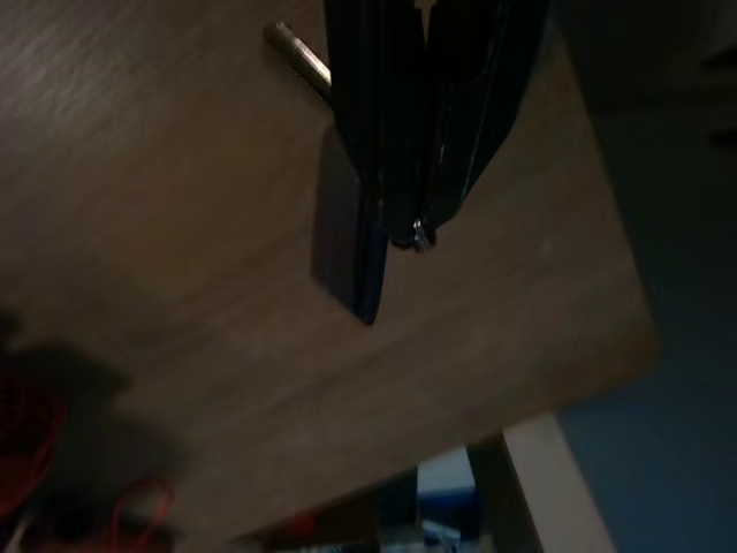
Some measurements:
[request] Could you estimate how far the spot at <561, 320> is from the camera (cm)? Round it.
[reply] About 32cm
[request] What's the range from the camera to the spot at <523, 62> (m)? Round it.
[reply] About 0.07m
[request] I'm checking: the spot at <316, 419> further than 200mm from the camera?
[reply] Yes
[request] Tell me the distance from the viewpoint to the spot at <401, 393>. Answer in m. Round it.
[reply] About 0.35m
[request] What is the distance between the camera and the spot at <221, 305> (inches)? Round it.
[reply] About 11in
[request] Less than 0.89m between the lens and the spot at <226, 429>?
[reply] Yes
